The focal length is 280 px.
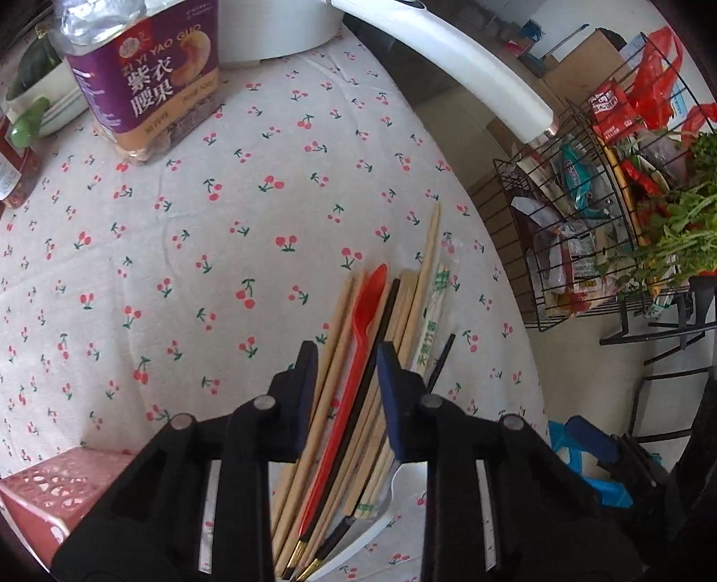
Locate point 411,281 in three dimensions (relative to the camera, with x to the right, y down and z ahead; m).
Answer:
(0.044, 0.000, 0.186)

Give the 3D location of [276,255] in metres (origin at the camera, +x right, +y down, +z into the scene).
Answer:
(-0.043, -0.016, 0.167)

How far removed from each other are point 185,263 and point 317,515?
18.4cm

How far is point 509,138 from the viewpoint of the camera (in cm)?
69.7

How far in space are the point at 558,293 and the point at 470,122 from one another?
2.218 ft

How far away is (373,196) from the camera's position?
194 mm

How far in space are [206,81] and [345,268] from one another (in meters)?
0.169

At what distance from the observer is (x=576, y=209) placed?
26.8 centimetres

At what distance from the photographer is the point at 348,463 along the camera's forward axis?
0.145 m

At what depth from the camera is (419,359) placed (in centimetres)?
17.0

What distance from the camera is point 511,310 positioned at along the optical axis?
206 mm

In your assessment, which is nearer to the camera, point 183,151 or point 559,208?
point 183,151

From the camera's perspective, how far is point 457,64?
13.8cm

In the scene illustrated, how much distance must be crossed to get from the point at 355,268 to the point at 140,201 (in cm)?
15.9

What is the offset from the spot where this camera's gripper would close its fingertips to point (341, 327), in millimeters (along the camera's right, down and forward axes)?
(-3, -7, 36)

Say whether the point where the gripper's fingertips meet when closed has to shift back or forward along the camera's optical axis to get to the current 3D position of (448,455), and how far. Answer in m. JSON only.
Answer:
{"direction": "back", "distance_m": 0.075}

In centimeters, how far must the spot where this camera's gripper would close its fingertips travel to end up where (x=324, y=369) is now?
3.4

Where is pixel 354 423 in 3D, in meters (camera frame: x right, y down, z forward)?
(0.005, 0.087, 0.154)

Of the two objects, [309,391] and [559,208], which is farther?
[559,208]

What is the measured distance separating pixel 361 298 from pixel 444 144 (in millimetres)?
671

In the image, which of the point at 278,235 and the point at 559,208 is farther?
the point at 559,208

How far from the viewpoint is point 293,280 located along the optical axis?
16.6cm

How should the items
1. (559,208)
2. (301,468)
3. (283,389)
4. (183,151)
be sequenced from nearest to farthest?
1. (283,389)
2. (301,468)
3. (183,151)
4. (559,208)

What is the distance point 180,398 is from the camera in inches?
5.18

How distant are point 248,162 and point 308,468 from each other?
0.673 ft

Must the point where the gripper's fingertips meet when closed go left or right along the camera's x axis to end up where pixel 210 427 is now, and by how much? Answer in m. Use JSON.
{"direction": "left", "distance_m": 0.042}

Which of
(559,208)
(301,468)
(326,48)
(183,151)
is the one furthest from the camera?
(559,208)
